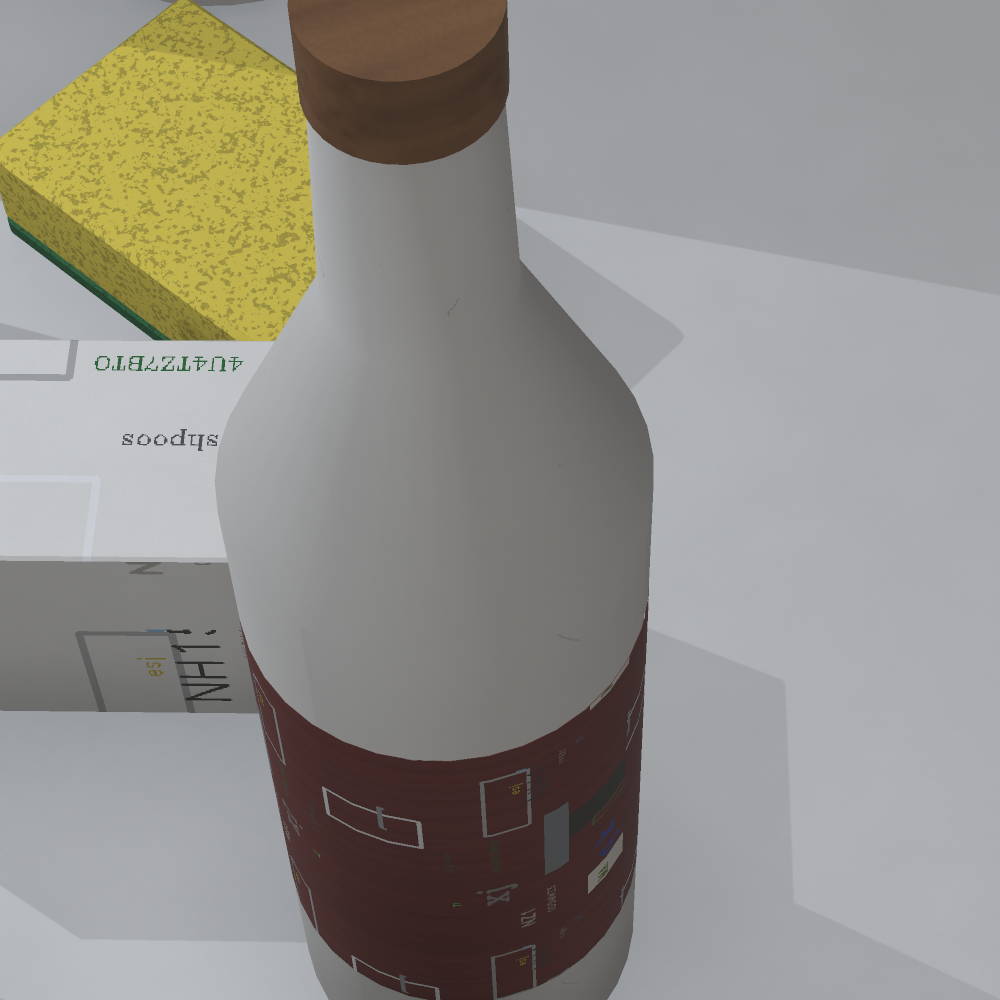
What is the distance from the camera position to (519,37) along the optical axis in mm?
761

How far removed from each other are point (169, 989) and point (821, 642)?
0.179 m

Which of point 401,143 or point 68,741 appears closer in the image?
point 401,143

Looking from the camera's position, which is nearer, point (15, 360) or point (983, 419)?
point (15, 360)

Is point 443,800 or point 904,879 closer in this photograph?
point 443,800

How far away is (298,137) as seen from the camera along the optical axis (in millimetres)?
697

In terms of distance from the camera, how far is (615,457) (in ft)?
1.441

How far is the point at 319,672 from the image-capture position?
0.450 metres

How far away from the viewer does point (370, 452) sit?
16.32 inches

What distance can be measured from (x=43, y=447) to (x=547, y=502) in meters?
0.207

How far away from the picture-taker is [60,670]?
2.052ft

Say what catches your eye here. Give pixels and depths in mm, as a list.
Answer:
- bottle (440, 545): 422 mm

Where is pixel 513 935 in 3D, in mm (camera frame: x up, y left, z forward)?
(-88, -3, 532)

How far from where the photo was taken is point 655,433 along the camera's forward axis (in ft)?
2.245

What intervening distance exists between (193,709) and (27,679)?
0.041 metres

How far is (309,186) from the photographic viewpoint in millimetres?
688

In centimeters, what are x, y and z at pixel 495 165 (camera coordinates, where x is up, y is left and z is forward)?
(4.8, 0.1, 37.8)

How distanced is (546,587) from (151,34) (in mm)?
334
